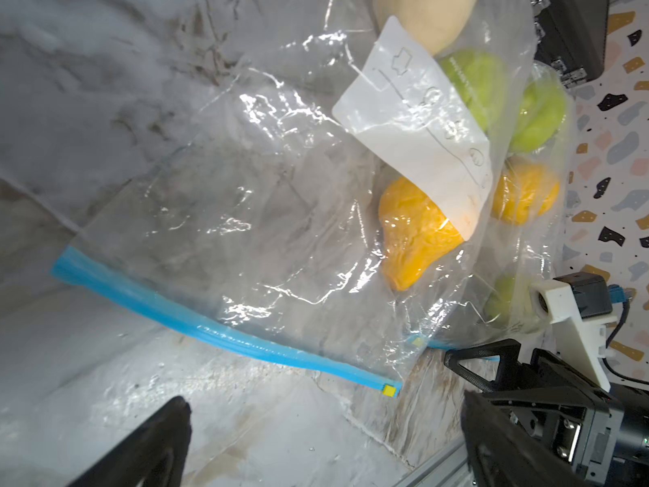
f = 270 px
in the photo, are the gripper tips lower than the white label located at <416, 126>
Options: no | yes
yes

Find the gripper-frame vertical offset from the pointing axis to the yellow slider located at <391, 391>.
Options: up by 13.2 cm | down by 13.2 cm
down by 13.2 cm

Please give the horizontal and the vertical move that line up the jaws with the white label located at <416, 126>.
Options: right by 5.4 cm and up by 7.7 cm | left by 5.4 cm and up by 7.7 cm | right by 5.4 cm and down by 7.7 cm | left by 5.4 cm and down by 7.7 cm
right by 5.4 cm and up by 7.7 cm

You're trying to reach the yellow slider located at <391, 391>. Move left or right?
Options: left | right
right

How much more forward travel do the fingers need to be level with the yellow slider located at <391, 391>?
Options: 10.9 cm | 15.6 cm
10.9 cm

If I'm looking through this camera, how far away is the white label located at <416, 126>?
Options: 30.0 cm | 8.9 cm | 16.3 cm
16.3 cm

